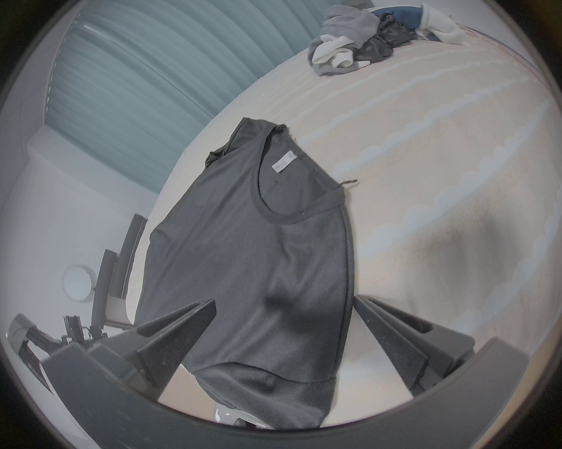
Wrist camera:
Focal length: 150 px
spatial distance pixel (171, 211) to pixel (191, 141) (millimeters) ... 1545
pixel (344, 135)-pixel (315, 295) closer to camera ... pixel (315, 295)
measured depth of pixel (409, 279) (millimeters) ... 72
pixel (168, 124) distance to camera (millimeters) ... 1227
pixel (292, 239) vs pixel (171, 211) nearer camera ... pixel (292, 239)
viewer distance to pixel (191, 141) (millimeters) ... 1460
